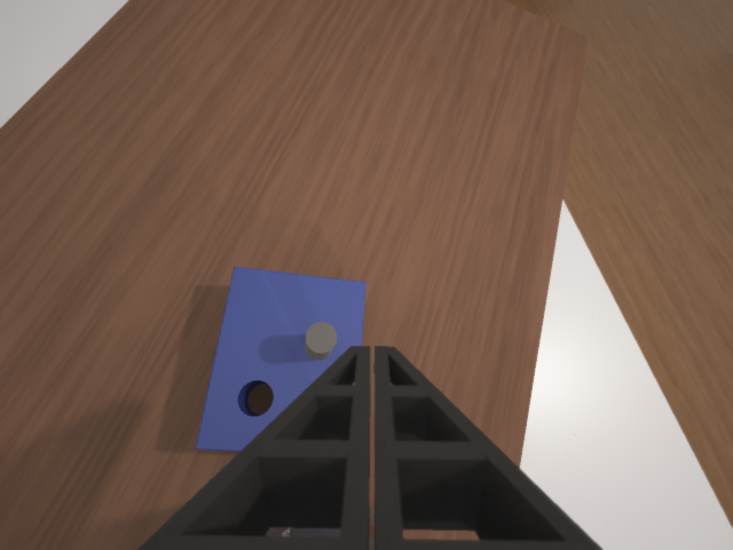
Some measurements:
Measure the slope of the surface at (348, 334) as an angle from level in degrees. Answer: 0°
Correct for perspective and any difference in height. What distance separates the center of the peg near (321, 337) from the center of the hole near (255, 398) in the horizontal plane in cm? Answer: 3.2 cm
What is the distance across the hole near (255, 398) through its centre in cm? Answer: 1.4 cm
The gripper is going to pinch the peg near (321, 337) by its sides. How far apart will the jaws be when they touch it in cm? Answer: 1.2 cm
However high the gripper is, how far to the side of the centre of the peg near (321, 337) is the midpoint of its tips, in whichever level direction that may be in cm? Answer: 1.6 cm
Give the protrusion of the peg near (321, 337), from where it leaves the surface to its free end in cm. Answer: 2.3 cm
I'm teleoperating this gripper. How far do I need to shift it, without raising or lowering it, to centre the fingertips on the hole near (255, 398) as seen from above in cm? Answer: 3.5 cm
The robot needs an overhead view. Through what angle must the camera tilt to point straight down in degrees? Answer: 22°
